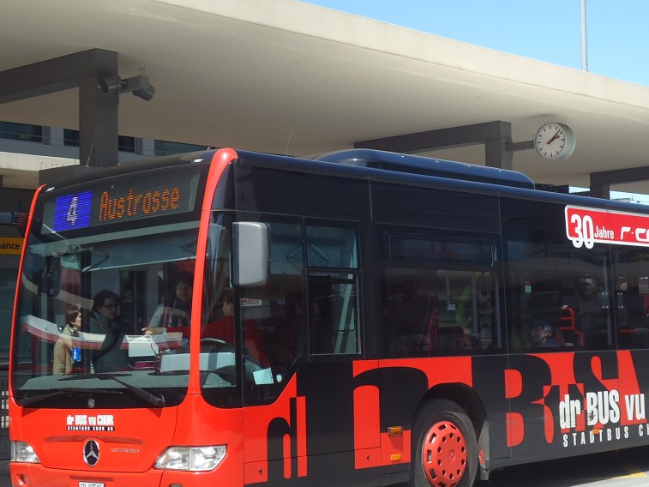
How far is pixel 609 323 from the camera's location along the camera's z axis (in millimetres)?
11858

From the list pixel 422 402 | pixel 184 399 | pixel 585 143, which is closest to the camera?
pixel 184 399

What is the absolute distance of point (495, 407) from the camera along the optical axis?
33.9 feet

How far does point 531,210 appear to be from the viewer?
437 inches

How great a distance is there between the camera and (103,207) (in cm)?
898

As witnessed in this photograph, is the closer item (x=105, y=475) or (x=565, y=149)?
(x=105, y=475)

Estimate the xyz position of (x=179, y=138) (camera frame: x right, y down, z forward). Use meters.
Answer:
(-2.83, -2.06, 21.44)

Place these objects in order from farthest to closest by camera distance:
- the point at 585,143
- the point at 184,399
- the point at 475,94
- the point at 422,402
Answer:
the point at 585,143 > the point at 475,94 > the point at 422,402 > the point at 184,399

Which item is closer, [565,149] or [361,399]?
[361,399]

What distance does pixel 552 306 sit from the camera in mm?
11159

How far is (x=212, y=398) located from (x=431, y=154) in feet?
52.2

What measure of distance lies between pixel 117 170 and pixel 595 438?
5.90 m

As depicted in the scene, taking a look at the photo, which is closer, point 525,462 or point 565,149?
point 525,462

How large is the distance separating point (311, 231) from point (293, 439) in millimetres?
1686

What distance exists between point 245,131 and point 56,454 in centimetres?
1230

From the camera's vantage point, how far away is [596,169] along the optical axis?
26427 millimetres

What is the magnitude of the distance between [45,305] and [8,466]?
15.8 ft

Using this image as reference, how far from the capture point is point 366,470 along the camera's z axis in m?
9.06

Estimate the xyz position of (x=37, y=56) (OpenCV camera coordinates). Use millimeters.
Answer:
(-3857, -2521, 14829)

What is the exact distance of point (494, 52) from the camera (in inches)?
621

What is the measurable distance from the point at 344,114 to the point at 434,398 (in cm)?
975

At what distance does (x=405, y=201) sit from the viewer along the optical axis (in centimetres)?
980

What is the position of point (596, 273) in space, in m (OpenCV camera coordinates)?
(2.99, 0.33, 11.79)
